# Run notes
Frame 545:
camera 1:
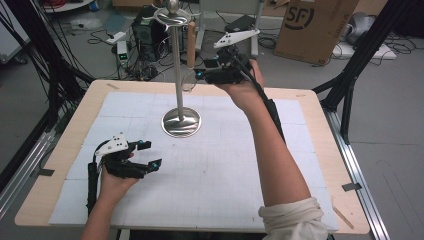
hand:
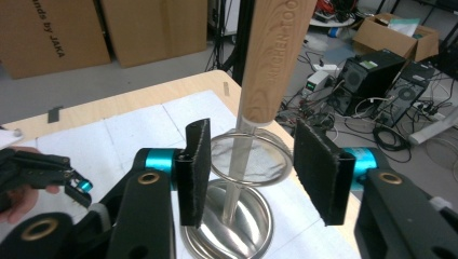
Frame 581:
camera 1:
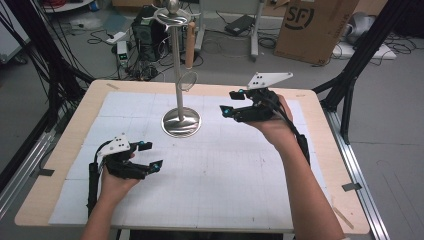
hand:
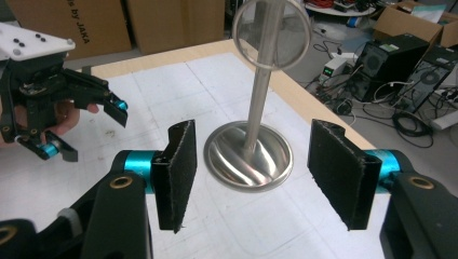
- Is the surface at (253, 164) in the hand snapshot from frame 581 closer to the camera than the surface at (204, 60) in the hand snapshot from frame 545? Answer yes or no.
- yes
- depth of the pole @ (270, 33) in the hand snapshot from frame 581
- 0.2 m
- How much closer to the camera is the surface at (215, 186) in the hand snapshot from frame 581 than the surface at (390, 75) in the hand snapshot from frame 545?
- 1.1 m
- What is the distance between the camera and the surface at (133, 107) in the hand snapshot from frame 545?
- 0.6 m
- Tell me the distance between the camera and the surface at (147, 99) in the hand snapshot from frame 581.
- 0.5 m
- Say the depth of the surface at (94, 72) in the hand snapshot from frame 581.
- 0.6 m
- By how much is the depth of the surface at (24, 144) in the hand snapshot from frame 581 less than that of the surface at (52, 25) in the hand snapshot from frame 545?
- 1.3 m
